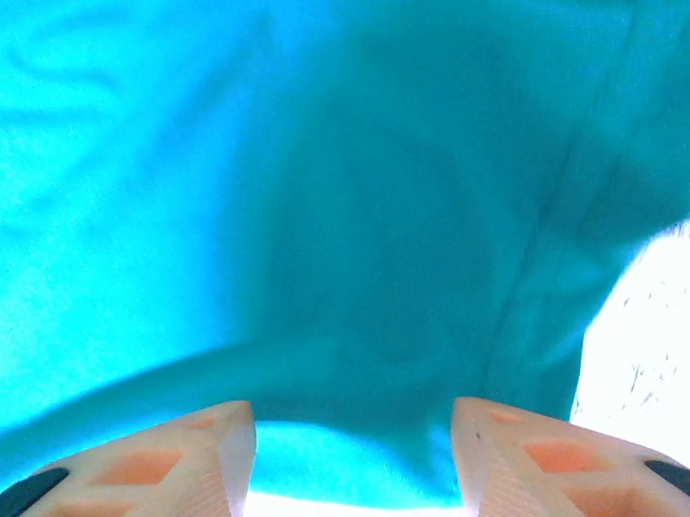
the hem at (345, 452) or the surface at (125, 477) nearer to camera surface at (125, 477)
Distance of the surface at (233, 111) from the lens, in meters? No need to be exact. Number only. 0.10
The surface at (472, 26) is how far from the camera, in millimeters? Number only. 92
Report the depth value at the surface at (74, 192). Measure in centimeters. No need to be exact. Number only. 10
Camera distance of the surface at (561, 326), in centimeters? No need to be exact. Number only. 10
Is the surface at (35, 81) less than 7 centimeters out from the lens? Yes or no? no
